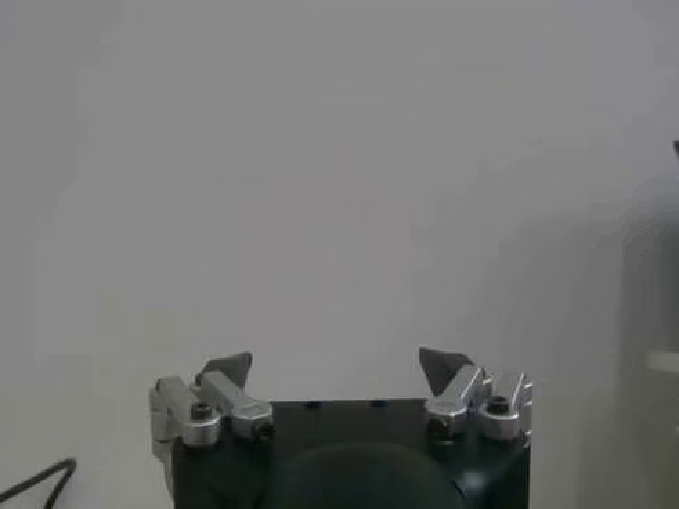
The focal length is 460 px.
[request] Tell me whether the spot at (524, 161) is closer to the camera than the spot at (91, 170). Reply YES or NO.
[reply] NO
